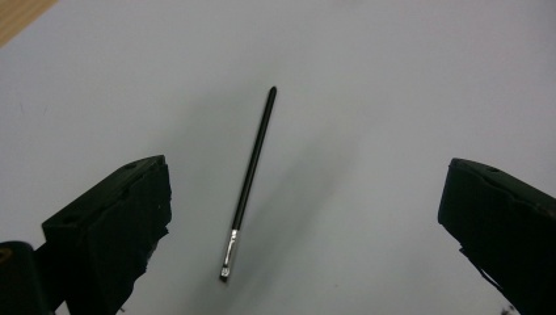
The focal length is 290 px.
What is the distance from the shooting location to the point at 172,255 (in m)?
0.19

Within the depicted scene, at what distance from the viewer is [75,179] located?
204 millimetres

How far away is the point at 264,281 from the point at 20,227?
0.560 feet

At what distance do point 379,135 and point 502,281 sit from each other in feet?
0.56

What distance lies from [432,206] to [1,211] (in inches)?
11.99

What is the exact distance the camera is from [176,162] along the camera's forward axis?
211 millimetres

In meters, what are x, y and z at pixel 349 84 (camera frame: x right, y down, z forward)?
(0.059, -0.061, 0.236)

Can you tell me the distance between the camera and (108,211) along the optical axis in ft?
0.20

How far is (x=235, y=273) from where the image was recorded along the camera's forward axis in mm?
190

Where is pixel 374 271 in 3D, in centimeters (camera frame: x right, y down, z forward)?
(6.6, 7.7, 19.4)

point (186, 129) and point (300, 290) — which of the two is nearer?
point (300, 290)

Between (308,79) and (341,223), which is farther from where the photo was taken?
(308,79)

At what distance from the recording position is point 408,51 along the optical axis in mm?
247

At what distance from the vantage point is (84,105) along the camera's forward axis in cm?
22.2

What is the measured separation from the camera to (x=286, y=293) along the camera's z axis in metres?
0.19

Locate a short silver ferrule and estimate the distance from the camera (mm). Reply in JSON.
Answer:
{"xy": [230, 250], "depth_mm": 193}

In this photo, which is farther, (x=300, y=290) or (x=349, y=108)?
(x=349, y=108)

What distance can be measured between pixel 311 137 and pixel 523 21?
0.765ft
